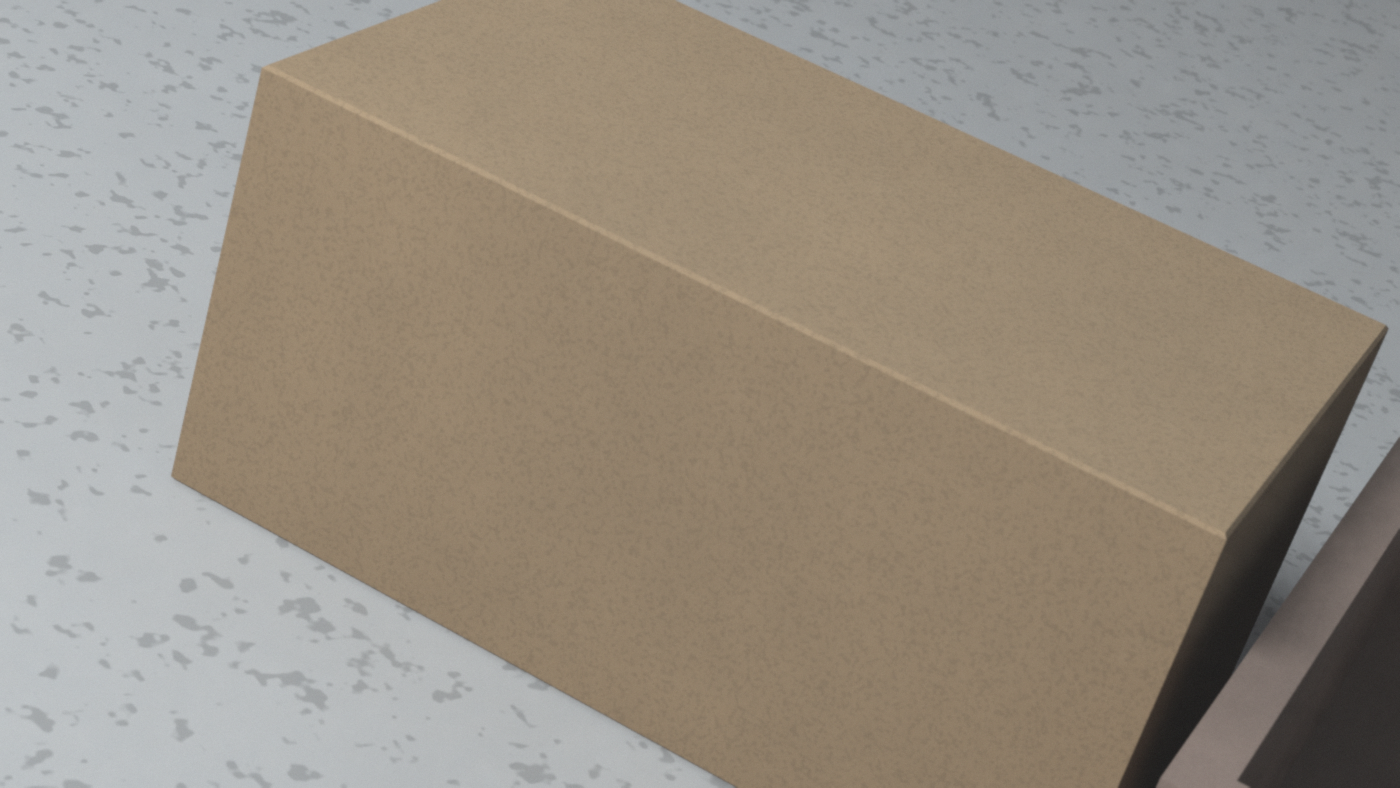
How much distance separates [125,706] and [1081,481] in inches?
7.13

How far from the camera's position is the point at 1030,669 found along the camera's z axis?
50.1 centimetres

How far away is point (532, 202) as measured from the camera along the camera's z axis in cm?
51.7

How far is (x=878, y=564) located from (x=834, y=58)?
1.408ft

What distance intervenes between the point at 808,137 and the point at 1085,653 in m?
0.140

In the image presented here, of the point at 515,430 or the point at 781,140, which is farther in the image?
the point at 781,140

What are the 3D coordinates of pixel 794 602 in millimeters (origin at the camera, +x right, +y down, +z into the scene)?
(18, 40, 519)

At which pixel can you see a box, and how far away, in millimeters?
(756, 399), 509 millimeters

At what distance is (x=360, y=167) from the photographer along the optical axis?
0.531 m

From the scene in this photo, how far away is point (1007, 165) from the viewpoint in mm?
598

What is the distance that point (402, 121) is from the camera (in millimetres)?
529

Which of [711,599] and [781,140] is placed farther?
[781,140]

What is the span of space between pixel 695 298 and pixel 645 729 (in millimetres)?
93

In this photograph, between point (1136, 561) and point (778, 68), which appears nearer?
point (1136, 561)

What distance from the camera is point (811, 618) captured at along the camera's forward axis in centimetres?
51.8

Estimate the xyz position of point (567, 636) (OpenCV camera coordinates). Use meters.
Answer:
(-0.026, 0.048, 0.545)

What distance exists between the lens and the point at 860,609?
513mm

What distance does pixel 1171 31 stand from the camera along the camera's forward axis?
3.414 ft
